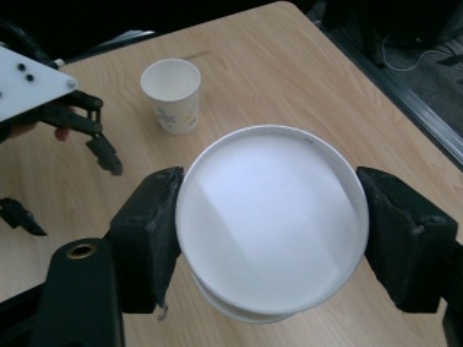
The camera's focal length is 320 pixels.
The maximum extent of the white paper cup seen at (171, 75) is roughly 9.2 centimeters.
